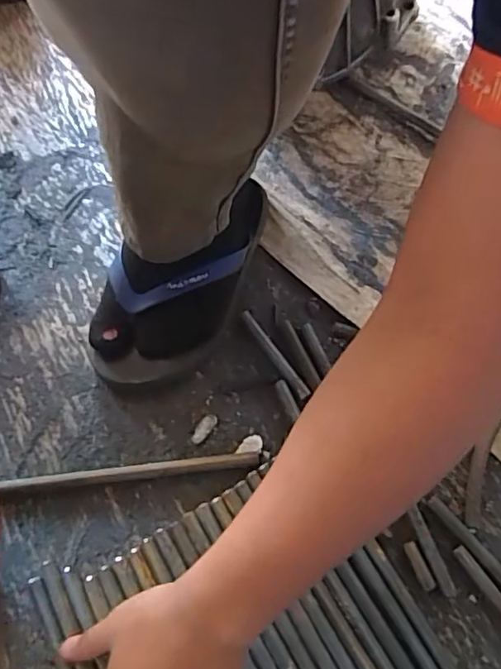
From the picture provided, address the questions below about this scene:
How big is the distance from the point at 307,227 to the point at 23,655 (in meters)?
0.44

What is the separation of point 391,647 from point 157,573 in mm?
175

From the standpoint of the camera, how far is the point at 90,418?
470mm

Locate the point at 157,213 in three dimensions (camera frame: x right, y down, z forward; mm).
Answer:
(-63, -82, 375)

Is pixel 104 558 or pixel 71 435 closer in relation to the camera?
pixel 104 558

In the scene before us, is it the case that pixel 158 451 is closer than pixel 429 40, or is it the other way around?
pixel 158 451

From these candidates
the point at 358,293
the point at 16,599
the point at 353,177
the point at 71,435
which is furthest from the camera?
the point at 353,177

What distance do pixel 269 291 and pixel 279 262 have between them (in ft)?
0.11

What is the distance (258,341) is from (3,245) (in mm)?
277

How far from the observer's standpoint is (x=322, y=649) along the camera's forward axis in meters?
0.37

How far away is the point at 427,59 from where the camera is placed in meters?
0.69

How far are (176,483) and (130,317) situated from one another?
0.15m

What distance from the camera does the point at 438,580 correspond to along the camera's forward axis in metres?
0.39

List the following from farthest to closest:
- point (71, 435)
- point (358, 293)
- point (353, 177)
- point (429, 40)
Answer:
1. point (429, 40)
2. point (353, 177)
3. point (358, 293)
4. point (71, 435)

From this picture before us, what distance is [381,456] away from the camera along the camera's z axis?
218mm

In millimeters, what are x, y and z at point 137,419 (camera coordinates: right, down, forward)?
(-97, 74, 469)

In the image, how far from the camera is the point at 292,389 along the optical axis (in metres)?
0.47

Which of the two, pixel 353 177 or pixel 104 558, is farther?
pixel 353 177

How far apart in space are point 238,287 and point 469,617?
1.104 feet

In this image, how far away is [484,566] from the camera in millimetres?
393

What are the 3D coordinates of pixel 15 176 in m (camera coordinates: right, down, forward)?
(-0.253, -0.169, 0.601)

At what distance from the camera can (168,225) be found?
1.298 ft

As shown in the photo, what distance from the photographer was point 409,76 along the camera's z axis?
0.67m
